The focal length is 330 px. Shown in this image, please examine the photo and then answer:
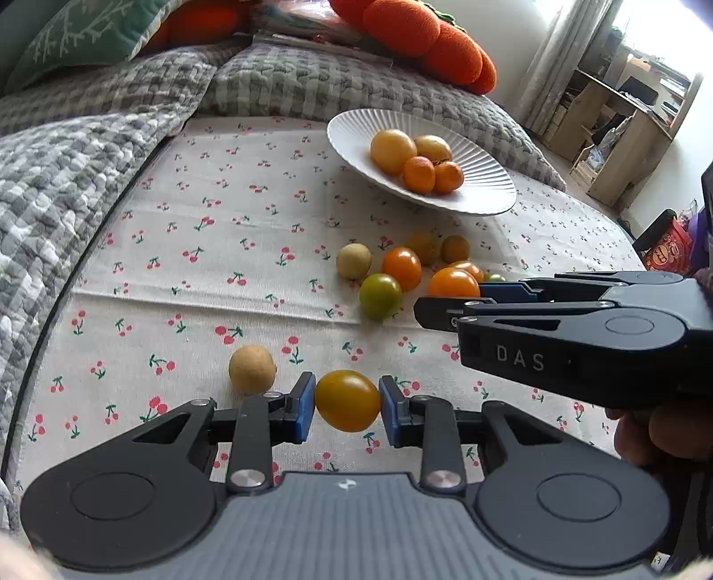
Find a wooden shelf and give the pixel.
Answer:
(637,152)

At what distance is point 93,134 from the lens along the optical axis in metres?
0.220

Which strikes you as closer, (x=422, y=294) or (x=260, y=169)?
(x=422, y=294)

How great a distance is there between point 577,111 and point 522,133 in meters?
2.056

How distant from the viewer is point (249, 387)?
0.169 m

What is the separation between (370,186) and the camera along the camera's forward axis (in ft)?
1.066

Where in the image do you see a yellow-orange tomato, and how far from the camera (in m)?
(348, 400), 0.135 m

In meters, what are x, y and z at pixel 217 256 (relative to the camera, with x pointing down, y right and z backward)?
(-0.036, -0.094, -0.233)

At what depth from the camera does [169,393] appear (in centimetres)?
16.7

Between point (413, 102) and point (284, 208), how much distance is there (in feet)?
0.907

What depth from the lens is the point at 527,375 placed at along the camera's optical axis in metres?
0.094

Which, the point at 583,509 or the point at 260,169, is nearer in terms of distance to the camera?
the point at 583,509

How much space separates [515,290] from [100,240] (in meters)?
0.301

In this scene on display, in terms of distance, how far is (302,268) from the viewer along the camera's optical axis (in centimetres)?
24.3

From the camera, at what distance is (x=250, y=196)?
280 millimetres

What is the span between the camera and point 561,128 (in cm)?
173.0

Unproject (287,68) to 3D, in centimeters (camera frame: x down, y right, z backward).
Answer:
(-31.6, -7.7, -35.7)

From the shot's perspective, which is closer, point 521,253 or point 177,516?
point 177,516

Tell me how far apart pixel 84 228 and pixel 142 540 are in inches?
9.70
